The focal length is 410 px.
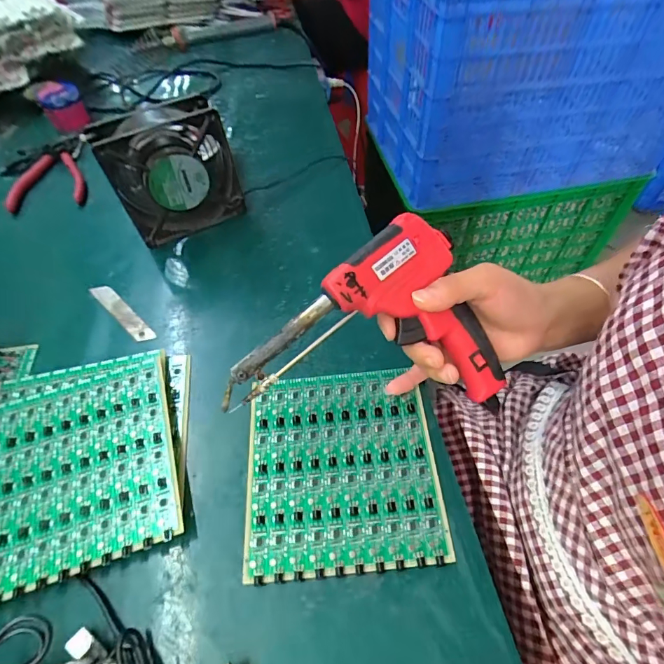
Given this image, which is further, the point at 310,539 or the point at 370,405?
the point at 370,405

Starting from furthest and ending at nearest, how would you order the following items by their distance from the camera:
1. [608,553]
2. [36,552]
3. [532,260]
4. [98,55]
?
[532,260], [98,55], [36,552], [608,553]

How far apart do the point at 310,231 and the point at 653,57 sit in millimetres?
833

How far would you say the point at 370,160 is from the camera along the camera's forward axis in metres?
1.144

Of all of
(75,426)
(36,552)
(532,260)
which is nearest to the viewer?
(36,552)

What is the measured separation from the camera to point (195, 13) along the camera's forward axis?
744 mm

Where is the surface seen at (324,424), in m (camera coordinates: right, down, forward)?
(-0.006, 0.076, 0.335)

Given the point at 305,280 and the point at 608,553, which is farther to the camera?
the point at 305,280

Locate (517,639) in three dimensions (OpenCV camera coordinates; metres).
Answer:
(0.150, 0.248, 0.315)

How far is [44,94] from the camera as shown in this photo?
57.5cm

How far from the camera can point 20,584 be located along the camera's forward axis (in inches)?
10.64

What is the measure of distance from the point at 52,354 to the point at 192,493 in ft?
0.650

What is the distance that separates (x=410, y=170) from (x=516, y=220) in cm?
33.2

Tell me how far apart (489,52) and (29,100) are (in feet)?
2.454

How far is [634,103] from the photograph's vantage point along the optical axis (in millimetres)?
866

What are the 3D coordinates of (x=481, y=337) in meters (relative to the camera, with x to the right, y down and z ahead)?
(0.113, 0.004, 0.307)

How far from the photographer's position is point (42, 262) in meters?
0.477

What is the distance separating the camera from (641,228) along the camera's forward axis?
1561 mm

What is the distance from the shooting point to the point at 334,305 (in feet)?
0.954

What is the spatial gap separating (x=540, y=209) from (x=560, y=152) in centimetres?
15.9

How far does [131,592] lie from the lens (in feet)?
0.911

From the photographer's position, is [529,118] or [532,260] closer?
[529,118]

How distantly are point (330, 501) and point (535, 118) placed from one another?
0.916m
